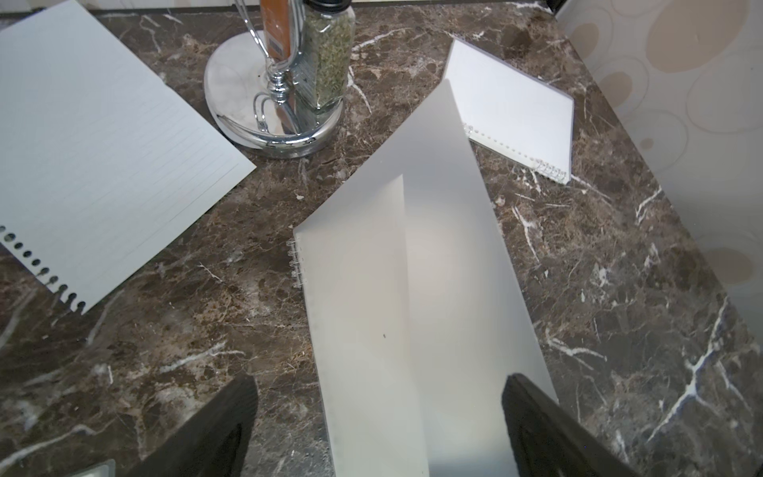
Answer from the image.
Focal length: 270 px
pointing at the small jar: required horizontal and vertical move -> 4.9 centimeters to the left and 10.9 centimeters up.
In the wrist camera's image, what's the vertical gap between the lined notebook at x=117, y=166 and the gripper's pointing direction? -> 3.3 centimeters up.
How far apart sideways are the gripper tips and the lined notebook at x=117, y=166, and in what direction? -> 23.6 centimeters to the left.
how far do I still have to push forward to be even with the small jar -> 21.2 centimeters.
